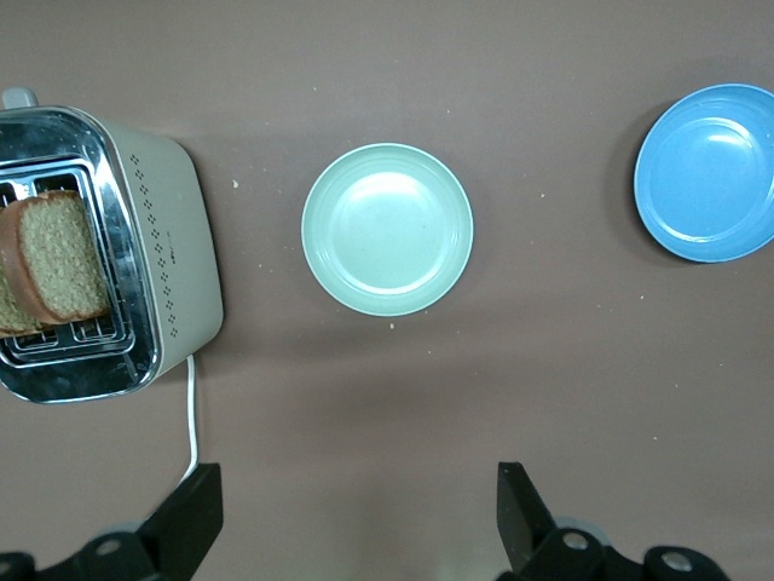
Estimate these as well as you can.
Prompt: Pulling the toaster toward the side edge of the photo it's closest to: right or left?
Response: Left

Prompt: If only the gripper can be moved, which way, right or left, should it go in the camera image to line up with the toaster?
Response: Left

